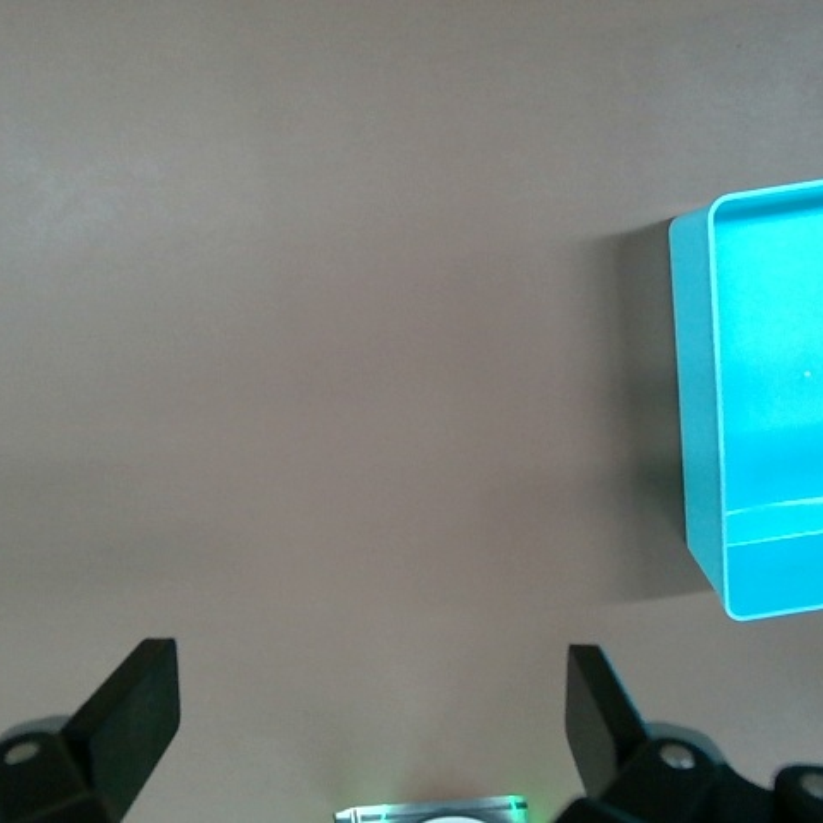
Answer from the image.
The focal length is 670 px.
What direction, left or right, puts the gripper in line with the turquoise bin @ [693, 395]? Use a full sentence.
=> Compared with the jaws, the turquoise bin @ [693, 395] is off to the right.
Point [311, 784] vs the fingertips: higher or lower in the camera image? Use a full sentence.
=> Point [311, 784] is lower in the camera image.
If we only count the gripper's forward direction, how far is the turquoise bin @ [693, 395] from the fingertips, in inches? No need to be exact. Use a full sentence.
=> In the pointing direction, the distance still to close between the jaws and the turquoise bin @ [693, 395] is 15 inches.
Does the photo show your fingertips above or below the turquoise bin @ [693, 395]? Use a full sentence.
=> The fingertips appear below the turquoise bin @ [693, 395] in the photo.
